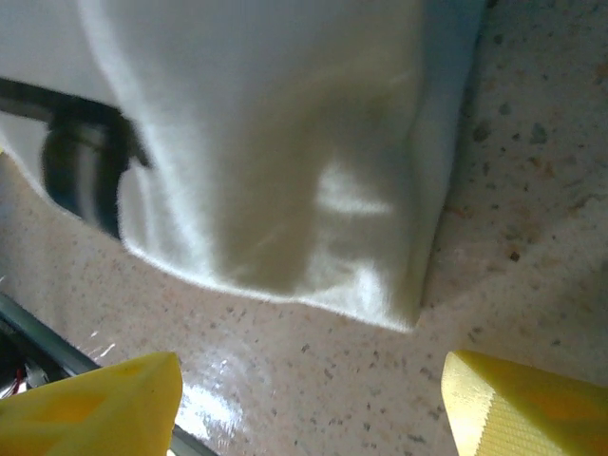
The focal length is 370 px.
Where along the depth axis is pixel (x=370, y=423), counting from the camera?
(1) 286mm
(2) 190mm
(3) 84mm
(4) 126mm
(4)

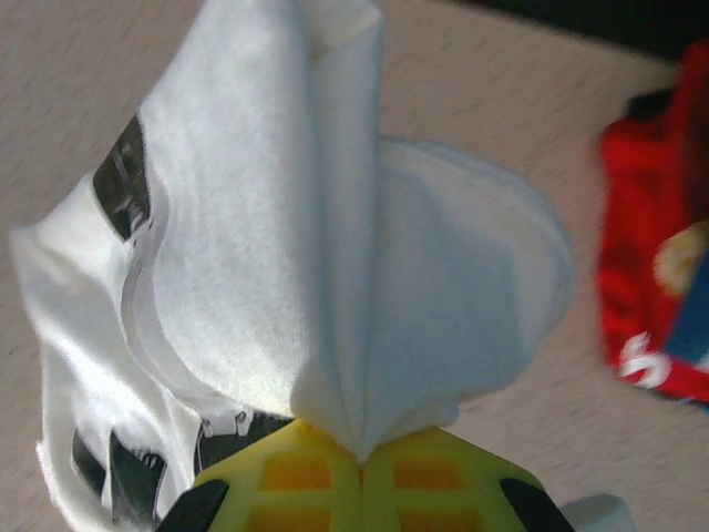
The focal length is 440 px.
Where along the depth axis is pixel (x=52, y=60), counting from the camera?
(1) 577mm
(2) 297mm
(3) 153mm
(2)

